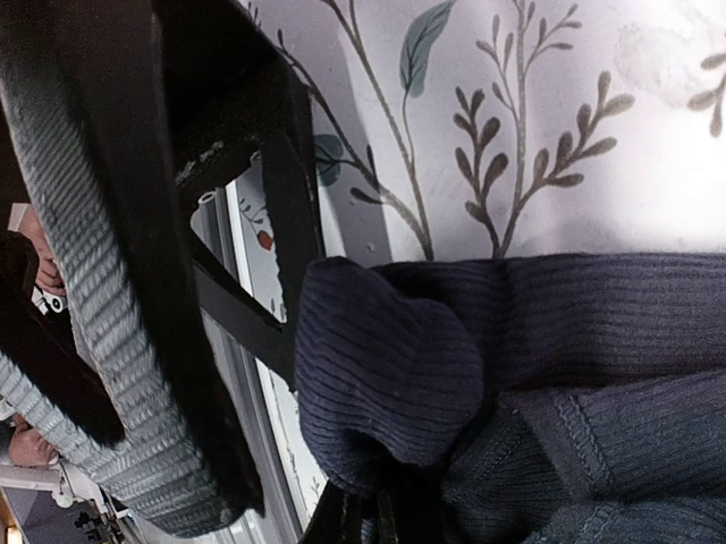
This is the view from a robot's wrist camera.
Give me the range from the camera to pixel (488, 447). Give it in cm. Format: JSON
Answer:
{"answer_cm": 7.0}
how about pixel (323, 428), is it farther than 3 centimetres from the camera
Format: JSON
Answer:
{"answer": true}
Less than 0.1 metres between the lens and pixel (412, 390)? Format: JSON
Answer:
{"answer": true}
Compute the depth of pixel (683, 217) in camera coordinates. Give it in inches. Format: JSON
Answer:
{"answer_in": 2.0}
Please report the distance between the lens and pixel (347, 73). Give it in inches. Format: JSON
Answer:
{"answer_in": 3.7}
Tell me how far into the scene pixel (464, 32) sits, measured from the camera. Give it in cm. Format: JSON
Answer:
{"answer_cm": 7.2}
